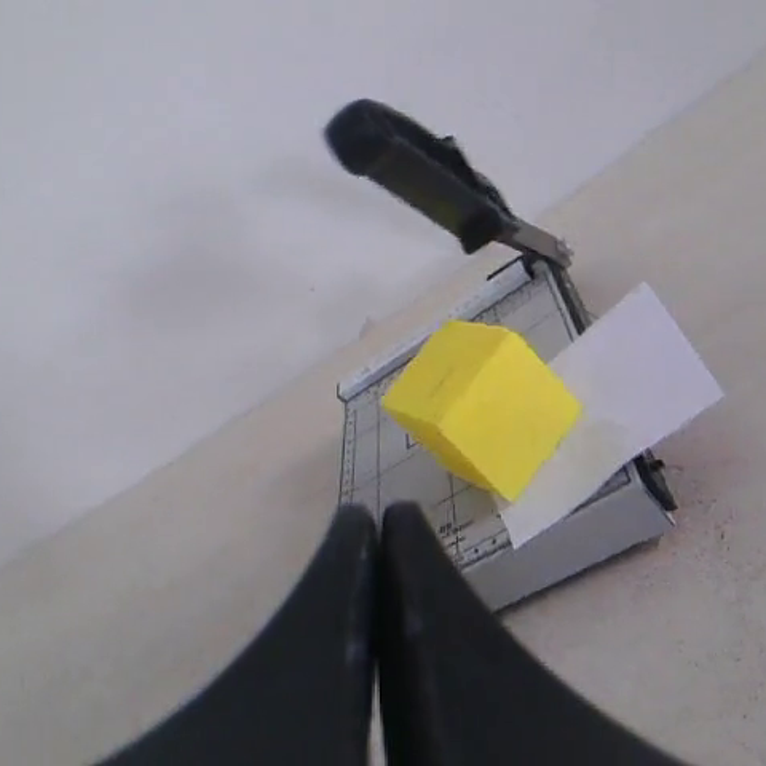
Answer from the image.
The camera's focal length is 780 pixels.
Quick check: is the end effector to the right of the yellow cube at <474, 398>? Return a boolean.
false
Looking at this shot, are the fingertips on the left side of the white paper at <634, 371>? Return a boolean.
true
